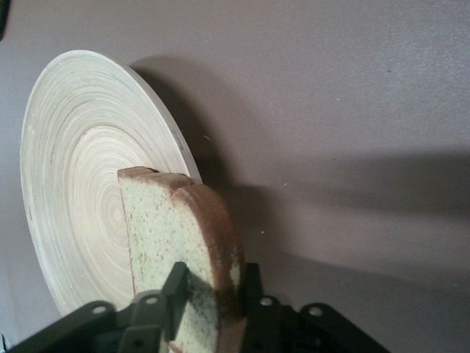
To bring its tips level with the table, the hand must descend four centimetres.
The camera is sixteen centimetres above the table.
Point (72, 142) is two centimetres above the table.
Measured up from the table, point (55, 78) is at four centimetres.
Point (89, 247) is two centimetres above the table.
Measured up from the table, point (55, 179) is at three centimetres.
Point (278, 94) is zero centimetres above the table.
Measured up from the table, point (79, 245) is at two centimetres.
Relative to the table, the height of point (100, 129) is two centimetres.
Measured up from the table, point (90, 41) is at zero centimetres.
